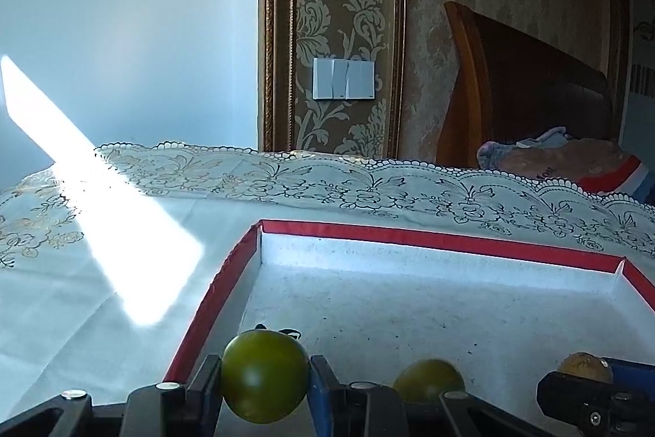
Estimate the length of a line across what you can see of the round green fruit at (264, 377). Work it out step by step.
Actual size ≈ 3.2 cm
Edges: (262, 423), (267, 329)
Apparent size = √((267 - 262)² + (423 - 329)²) = 94 px
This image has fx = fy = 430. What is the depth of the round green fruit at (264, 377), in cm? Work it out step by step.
Distance = focal length × actual size / apparent size = 430 × 3.2 / 94 = 14.6 cm
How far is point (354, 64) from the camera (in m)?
0.865
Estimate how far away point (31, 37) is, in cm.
59.9
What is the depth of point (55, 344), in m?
0.230
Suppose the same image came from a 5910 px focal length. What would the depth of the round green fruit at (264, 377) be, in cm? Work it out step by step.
Distance = focal length × actual size / apparent size = 5910 × 3.2 / 94 = 201.2 cm
